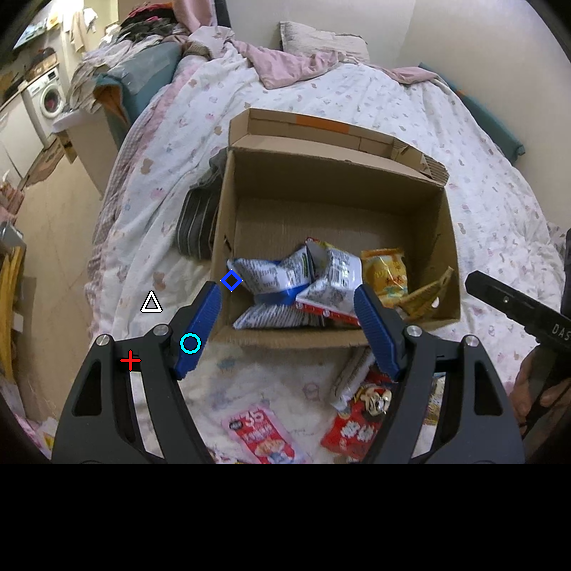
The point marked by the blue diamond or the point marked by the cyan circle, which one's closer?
The point marked by the cyan circle
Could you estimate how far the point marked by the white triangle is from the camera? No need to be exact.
0.24 m
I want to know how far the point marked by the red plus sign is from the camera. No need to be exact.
0.06 m
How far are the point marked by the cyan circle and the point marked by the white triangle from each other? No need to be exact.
0.23 m
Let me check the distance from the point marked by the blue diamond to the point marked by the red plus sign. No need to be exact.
0.20 m
